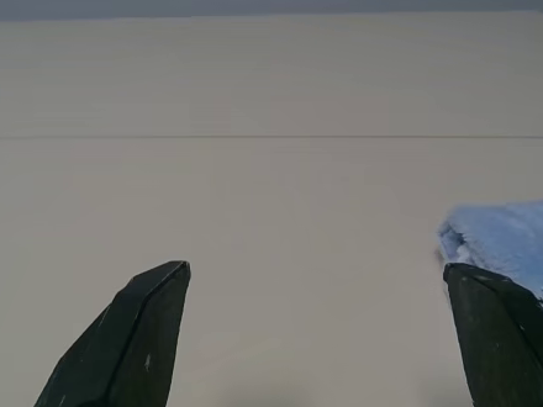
Q: Is the surface at (9, 359) in front of the surface at (48, 260), as seen from the camera?
A: Yes
Q: At what distance from the camera does the surface at (520, 361) appear? Roughly is fine. Answer in a sentence.
A: By my estimate, the surface at (520, 361) is 9cm from the camera.
Q: what depth is the surface at (291, 278) at
Roughly is fine. Answer in a sentence.
A: In camera coordinates, the surface at (291, 278) has a depth of 24cm.
